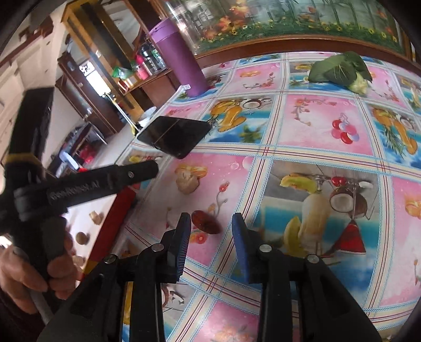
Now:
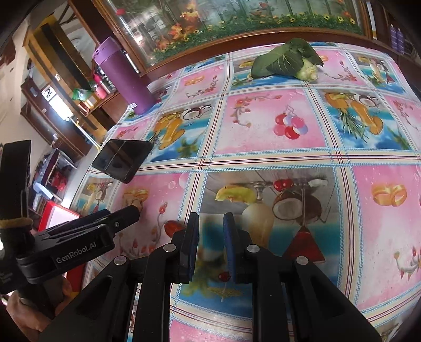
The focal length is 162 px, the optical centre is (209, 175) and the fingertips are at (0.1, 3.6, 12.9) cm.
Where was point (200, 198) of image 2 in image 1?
[265, 182]
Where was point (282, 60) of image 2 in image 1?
[337, 70]
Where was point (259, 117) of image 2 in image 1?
[317, 119]
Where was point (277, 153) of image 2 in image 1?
[334, 153]
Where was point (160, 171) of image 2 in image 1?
[220, 152]
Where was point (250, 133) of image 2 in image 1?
[311, 131]
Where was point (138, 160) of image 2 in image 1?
[194, 139]
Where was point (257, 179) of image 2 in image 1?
[318, 172]
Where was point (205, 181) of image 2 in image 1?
[270, 167]
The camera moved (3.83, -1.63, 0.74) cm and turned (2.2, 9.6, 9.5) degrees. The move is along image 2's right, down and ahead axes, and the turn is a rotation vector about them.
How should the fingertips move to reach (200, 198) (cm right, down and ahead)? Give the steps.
Same point in image 1: (265, 182)
Lens distortion: small
Corrected for the turn = (265, 182) rotated by (-2.2, -9.6, -9.5) degrees = (237, 181)
Disparity in x = 237 - 200 = 37 px
Pixels from centre = 237 - 209 = 28 px
Depth = (focal length × move right - pixels from centre × move ahead) / disparity = (162 × 3.83 - 28 × 0.74) / 37 = (620.46 - 20.72) / 37 = 599.74 / 37 = 16.2 cm
Right of the camera = (x - centre x) × depth / focal length = (200 - 209) × 16.2 / 162 = -0.9 cm
Down from the camera = (y - centre y) × depth / focal length = (198 - 175) × 16.2 / 162 = 2.3 cm
Offset = (right, down, depth) - fingertips = (-0.9, 2.3, 16.2) - (0.1, 3.6, 12.9) = (-1.0, -1.3, 3.3) cm
Between the fingers? no
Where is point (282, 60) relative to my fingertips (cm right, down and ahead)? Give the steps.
Same point in image 1: (337, 70)
Lens distortion: too large to triangulate
Depth by eye ≈ 19.9 cm
Right of the camera ≈ 12.2 cm
Down from the camera ≈ -19.3 cm
Offset = (right, down, depth) - fingertips = (12.2, -19.3, 19.9) - (0.1, 3.6, 12.9) = (12.1, -22.9, 7.0) cm
Between the fingers? no
